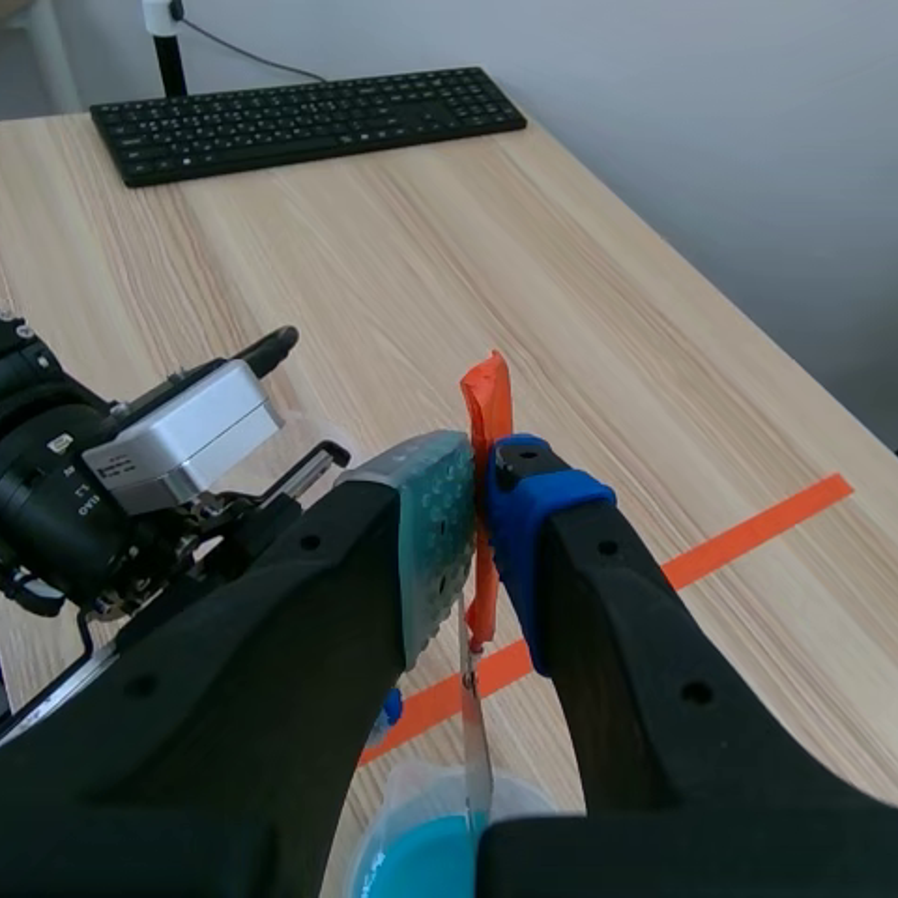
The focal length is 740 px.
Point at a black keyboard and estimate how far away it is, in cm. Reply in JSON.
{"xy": [180, 139], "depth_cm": 65.5}
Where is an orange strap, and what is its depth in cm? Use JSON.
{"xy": [485, 421], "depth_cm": 12.5}
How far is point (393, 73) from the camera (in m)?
0.884
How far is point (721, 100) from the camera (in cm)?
84.0
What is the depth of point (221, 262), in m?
0.587
